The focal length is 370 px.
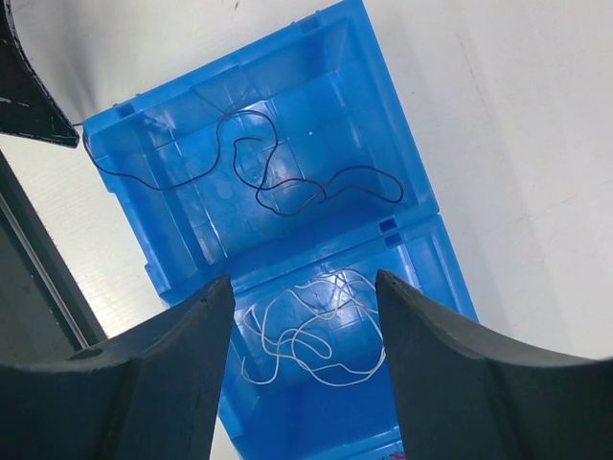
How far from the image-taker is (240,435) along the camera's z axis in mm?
348

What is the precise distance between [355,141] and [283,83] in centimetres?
8.4

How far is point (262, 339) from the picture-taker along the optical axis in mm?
381

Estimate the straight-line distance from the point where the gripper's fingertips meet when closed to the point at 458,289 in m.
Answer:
0.159

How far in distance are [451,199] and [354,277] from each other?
0.398 feet

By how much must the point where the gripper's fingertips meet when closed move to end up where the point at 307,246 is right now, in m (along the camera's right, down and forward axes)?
(0.002, -0.009, 0.124)

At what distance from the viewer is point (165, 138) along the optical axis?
0.334 m

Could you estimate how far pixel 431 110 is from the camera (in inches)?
13.81

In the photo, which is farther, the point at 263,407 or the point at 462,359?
the point at 263,407

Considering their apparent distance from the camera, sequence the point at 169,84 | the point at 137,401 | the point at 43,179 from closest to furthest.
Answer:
the point at 137,401
the point at 169,84
the point at 43,179

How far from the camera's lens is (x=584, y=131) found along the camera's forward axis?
0.351m

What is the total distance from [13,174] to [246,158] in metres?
0.236

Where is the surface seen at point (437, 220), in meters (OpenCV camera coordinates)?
(0.089, -0.010, 0.256)

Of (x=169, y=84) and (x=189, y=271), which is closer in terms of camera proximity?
(x=169, y=84)

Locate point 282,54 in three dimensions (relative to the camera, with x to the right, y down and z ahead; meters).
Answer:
(-0.017, -0.123, 0.253)

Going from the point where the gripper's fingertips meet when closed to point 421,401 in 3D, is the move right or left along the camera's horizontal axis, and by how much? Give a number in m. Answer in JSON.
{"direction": "right", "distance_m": 0.030}

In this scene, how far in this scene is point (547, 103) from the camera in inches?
13.68

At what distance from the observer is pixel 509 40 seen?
33.9 cm

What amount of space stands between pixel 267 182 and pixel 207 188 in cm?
6.0

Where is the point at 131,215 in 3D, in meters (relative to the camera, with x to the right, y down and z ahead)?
(-0.150, -0.017, 0.316)

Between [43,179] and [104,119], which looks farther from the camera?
[43,179]

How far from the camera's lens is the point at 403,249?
1.201 feet

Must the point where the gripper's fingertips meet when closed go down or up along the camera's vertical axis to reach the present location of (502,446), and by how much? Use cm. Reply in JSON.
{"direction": "down", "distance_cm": 1.6}

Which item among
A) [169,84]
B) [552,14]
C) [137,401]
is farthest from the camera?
[552,14]

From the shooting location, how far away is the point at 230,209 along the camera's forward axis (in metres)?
0.368

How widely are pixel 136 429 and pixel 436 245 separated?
23.0 cm

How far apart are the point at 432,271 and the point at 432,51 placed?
20.5 centimetres
